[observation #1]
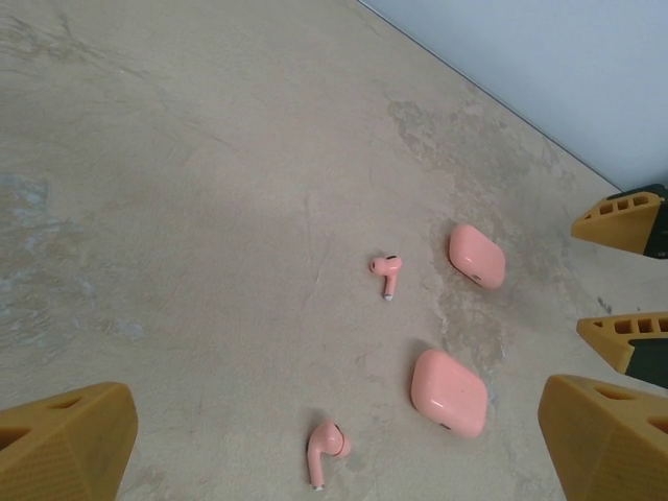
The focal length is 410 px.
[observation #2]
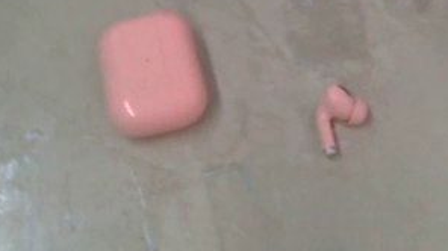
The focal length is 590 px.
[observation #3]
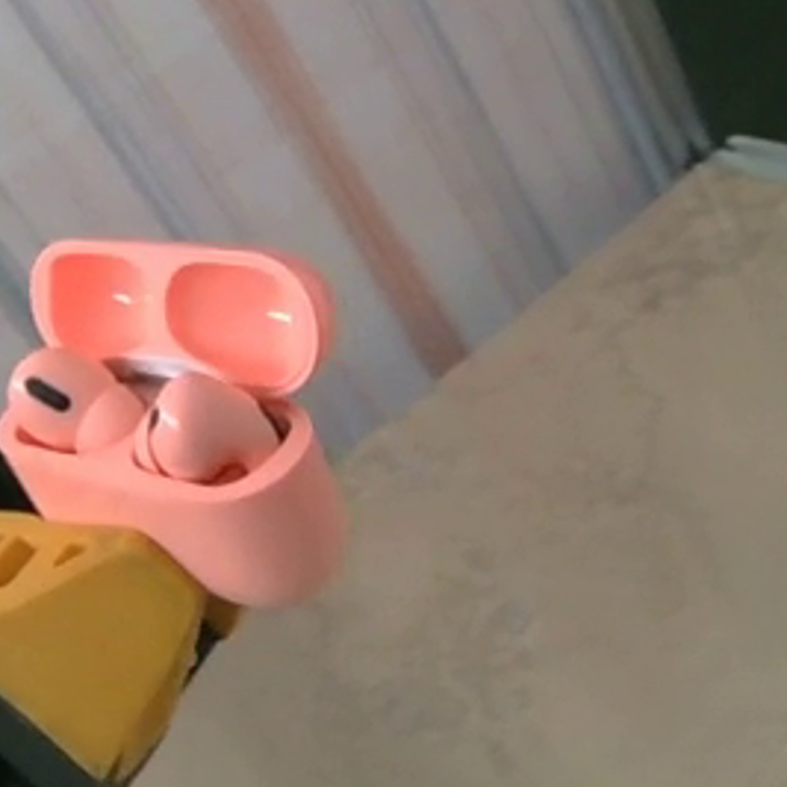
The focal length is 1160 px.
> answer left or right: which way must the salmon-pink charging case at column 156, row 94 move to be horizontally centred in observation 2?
Right
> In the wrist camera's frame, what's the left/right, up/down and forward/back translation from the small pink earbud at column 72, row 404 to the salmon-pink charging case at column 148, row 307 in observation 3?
1.2 cm right, 1.5 cm up, 0.0 cm forward
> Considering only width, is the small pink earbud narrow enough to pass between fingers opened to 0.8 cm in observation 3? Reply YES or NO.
NO
